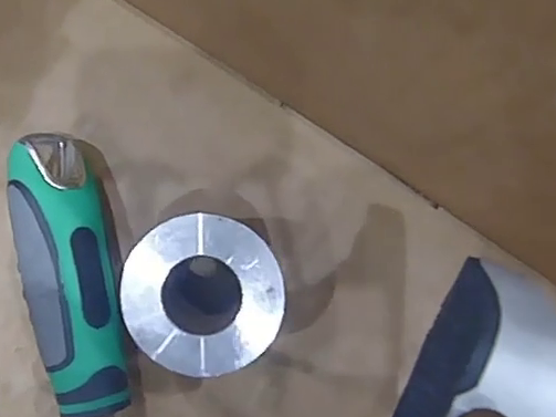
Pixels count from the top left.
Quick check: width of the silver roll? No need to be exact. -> About 4 cm.
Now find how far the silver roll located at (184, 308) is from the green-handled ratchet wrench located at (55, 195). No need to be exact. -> About 5 cm.
